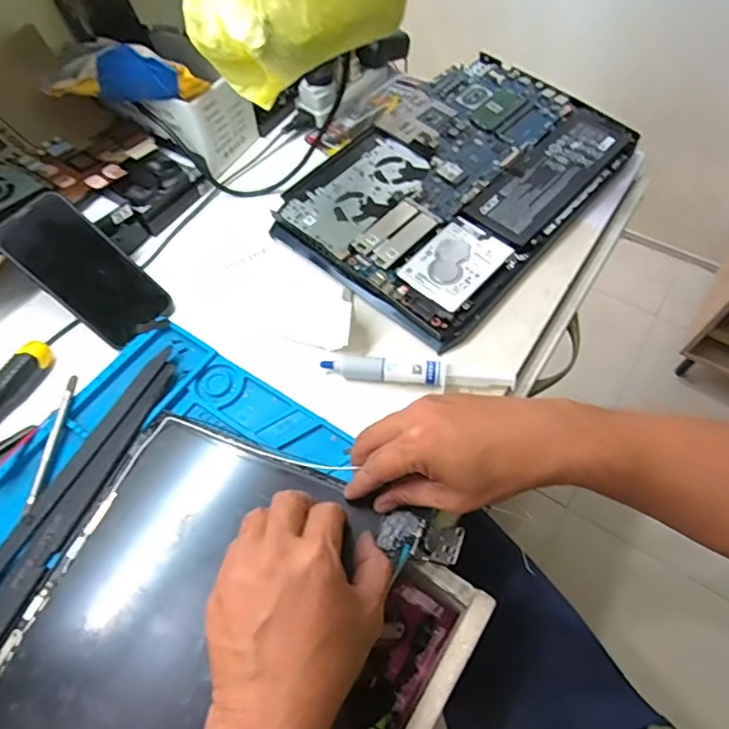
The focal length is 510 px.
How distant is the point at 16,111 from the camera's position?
53.6 centimetres

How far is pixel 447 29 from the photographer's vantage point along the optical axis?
1.69 metres

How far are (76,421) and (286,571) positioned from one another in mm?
278

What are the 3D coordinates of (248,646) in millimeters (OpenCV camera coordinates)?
(-61, 149, 271)

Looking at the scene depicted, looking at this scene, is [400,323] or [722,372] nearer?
[400,323]

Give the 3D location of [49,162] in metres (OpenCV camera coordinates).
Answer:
(-0.333, -0.213, 0.543)

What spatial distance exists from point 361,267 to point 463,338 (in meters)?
0.12

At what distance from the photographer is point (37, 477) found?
1.399 ft

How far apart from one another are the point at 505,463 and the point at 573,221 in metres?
0.33

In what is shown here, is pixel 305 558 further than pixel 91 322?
No

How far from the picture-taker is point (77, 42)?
1.879 feet

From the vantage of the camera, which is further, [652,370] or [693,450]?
[652,370]

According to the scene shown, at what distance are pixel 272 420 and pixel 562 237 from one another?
0.35 m

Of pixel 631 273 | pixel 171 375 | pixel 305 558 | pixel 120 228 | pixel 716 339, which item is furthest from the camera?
pixel 631 273

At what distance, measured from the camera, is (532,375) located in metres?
0.48

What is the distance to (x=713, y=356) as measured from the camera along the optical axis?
1147 millimetres

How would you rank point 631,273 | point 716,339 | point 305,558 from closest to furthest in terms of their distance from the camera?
point 305,558 → point 716,339 → point 631,273

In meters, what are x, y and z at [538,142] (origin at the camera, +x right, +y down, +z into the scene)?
(0.198, -0.253, 0.584)

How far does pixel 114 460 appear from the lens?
427mm

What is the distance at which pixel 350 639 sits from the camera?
0.29m

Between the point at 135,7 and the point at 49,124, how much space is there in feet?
0.61

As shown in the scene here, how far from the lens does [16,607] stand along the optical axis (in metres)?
0.37

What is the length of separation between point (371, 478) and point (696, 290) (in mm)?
1400
